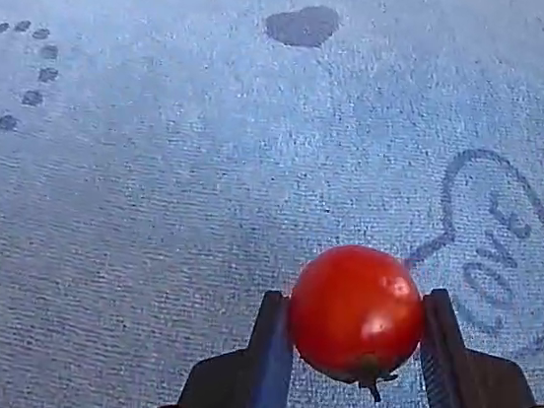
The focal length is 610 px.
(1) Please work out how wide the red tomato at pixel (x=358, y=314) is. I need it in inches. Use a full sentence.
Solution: The physical width of the red tomato at pixel (x=358, y=314) comes out to 1.0 inches.
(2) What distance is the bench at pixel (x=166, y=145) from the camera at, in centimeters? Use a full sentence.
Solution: Seen from the camera, the bench at pixel (x=166, y=145) lies at a depth of 19.6 centimeters.
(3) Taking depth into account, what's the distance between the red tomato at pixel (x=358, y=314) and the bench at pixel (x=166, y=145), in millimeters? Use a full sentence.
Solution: A string stretched from the red tomato at pixel (x=358, y=314) to the bench at pixel (x=166, y=145) would measure 113 millimeters.
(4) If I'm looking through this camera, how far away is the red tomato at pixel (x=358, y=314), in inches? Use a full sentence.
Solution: From the viewpoint of this photo, the red tomato at pixel (x=358, y=314) is 4.3 inches away.
